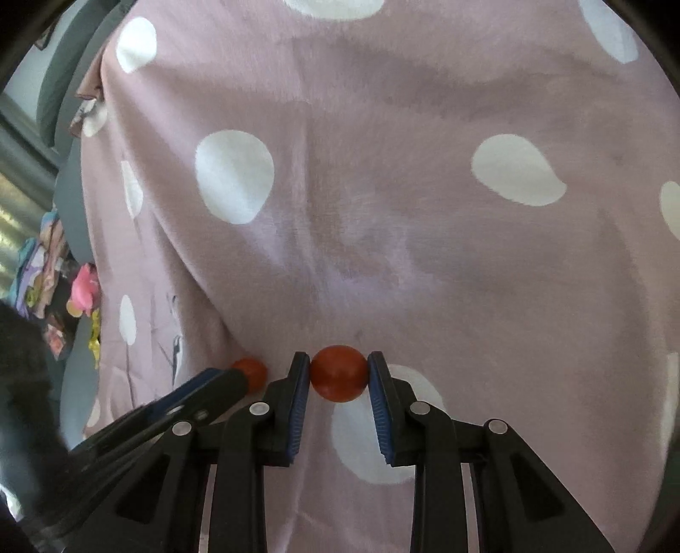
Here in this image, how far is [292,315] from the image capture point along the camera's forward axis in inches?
6.92

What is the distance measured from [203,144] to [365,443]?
0.222 metres

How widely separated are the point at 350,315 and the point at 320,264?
38 millimetres

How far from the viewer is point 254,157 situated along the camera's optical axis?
15.3 cm

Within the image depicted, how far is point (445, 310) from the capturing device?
142 mm

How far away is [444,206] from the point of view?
13.8cm

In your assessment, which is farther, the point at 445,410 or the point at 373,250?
the point at 373,250

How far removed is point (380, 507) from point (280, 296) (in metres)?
0.149

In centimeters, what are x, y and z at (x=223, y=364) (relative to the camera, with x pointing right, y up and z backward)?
(-8.2, -5.2, -16.8)

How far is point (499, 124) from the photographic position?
5.05 inches

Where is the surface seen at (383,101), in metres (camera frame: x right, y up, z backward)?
(0.029, 0.125, -0.138)

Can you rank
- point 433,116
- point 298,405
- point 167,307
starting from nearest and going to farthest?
point 298,405, point 433,116, point 167,307

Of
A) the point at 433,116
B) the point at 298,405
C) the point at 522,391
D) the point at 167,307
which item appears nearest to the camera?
the point at 298,405

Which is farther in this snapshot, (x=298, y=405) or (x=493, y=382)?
(x=493, y=382)

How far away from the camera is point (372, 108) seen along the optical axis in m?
0.144

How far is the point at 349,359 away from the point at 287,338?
82 mm

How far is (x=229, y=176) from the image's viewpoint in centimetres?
15.5

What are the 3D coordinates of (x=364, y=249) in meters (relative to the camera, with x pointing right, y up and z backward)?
(0.015, 0.025, -0.156)

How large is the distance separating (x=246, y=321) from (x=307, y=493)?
12.4 cm

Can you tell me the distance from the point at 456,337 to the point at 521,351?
0.128ft

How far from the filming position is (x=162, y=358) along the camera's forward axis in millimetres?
224

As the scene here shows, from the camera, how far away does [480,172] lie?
0.446 feet

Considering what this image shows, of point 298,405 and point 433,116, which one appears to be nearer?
point 298,405
